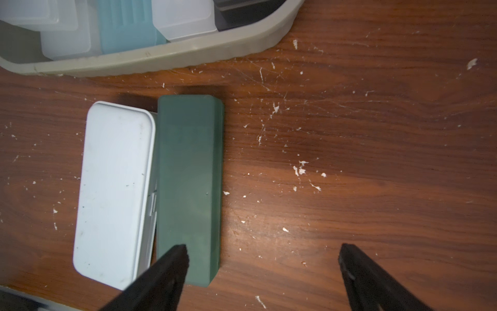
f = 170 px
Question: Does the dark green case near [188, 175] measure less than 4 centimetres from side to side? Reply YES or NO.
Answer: NO.

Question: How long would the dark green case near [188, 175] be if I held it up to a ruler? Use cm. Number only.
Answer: 19.5

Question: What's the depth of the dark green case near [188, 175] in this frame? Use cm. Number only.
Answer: 19.2

